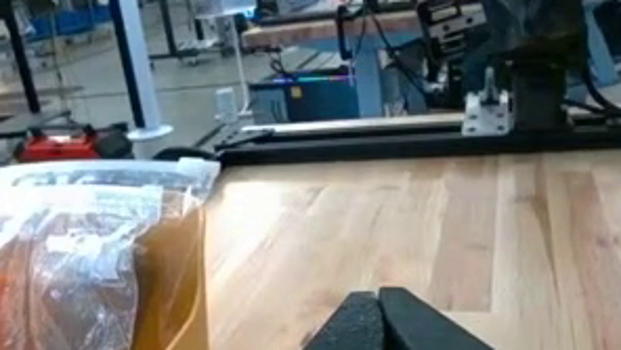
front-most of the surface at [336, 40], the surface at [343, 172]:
the surface at [343, 172]
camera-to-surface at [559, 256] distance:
502 mm
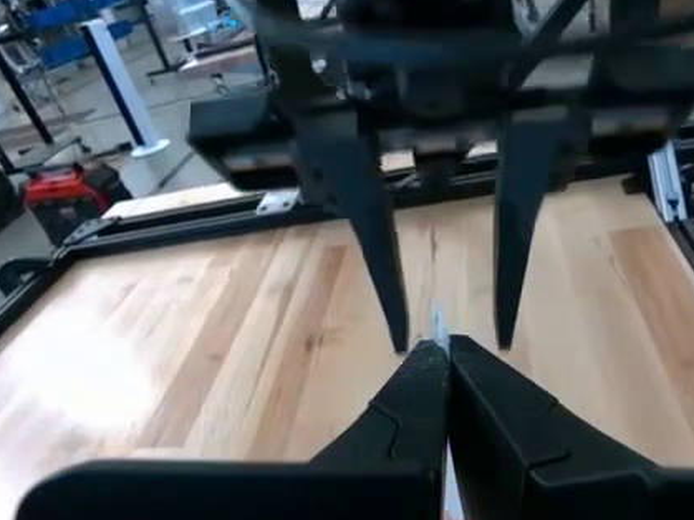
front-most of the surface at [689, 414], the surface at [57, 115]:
the surface at [689, 414]
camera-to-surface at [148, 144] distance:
4207 mm
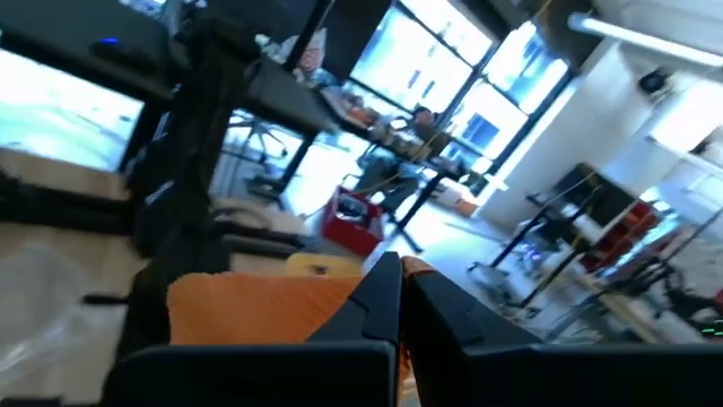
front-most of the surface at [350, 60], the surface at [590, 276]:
the surface at [590, 276]
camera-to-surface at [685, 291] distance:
2707 mm
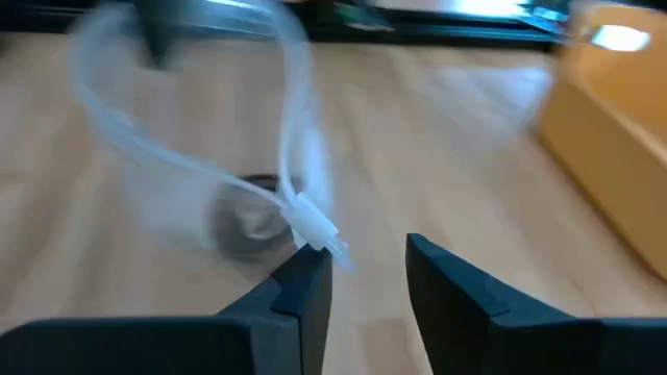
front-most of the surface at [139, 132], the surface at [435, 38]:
the surface at [139, 132]
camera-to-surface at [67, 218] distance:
230 mm
